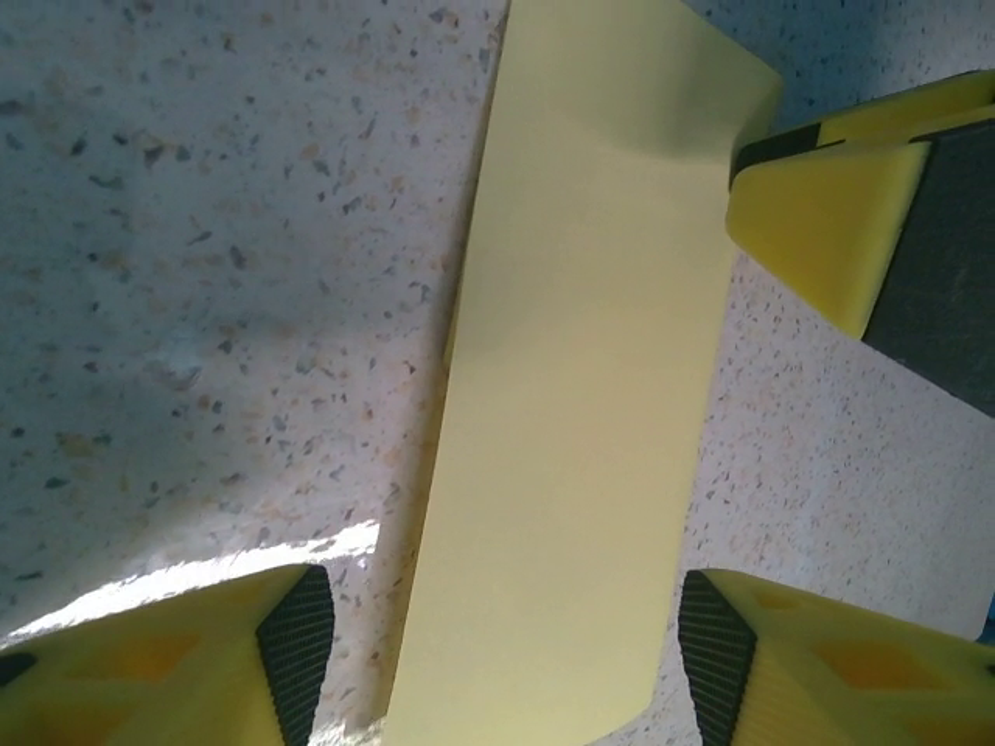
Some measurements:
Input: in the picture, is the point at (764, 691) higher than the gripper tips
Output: No
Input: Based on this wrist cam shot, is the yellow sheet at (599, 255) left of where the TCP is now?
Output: No
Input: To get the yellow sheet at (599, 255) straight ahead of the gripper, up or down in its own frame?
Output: up
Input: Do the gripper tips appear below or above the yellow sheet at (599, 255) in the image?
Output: Below
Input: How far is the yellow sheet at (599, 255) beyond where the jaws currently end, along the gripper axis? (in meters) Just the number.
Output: 0.078
